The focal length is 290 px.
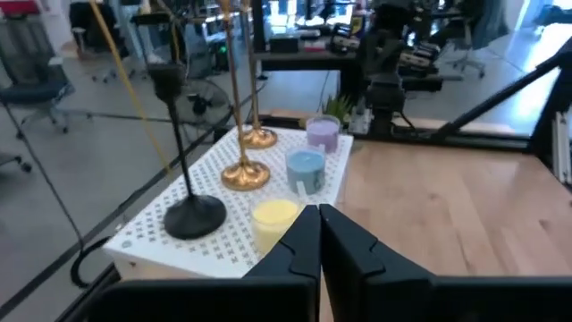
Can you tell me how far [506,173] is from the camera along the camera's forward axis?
0.623 metres

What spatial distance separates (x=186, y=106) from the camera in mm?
2595

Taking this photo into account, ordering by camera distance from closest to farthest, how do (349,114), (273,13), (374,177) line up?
(374,177) < (349,114) < (273,13)

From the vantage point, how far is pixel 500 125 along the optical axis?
0.787m

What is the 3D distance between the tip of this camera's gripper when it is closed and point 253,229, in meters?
0.175

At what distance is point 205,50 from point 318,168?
190.15 inches

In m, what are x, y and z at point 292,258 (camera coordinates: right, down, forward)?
(0.001, 0.021, 0.066)

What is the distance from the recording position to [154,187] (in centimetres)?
208.8

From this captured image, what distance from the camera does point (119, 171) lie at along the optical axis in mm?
2296

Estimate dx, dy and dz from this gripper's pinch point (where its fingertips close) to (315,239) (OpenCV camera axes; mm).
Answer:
(-3, 1, -33)

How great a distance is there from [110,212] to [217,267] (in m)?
1.946

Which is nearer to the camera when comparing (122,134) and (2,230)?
(2,230)

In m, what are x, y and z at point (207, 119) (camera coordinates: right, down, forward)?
(-0.742, -0.411, 2.661)

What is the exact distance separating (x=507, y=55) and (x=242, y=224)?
4.349 metres

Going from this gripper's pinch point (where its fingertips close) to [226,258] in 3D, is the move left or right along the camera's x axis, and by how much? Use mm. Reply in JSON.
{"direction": "left", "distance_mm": 70}

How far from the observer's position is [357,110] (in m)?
0.873

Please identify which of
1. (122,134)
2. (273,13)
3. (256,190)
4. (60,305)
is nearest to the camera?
(256,190)

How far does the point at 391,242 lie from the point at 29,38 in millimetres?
3946

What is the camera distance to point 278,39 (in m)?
1.080

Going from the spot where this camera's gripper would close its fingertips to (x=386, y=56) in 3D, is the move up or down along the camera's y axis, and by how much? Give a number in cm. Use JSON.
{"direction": "up", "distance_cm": 19.5}

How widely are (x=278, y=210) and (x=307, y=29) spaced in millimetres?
1043

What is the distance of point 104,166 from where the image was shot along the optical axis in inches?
92.73

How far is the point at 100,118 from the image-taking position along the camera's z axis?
3.242 meters

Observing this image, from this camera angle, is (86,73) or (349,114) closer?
(349,114)

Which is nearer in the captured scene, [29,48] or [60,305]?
[60,305]

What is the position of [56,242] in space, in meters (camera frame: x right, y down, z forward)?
(-1.330, 0.452, 1.642)

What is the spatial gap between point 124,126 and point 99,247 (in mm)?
2094
